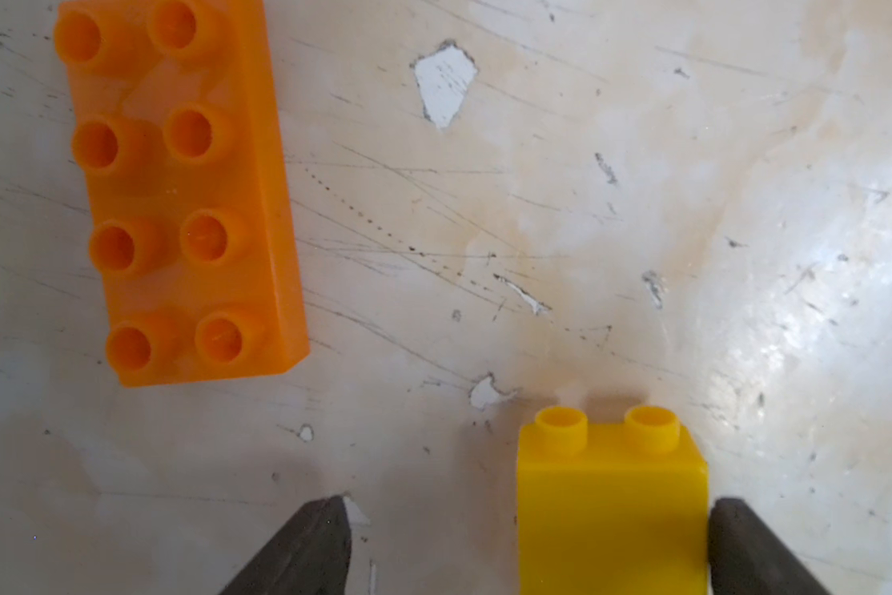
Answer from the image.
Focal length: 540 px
**So in this frame, is the gripper off to the left or the right of the yellow brick @ (612, 558)?**
left

**If the robot picked up the orange brick @ (183, 183) and carried it over to the yellow brick @ (612, 558), would it move up or down in the image?**
down

**Looking at the picture, is the orange brick @ (183, 183) to the right or to the left of the fingertips?**
left

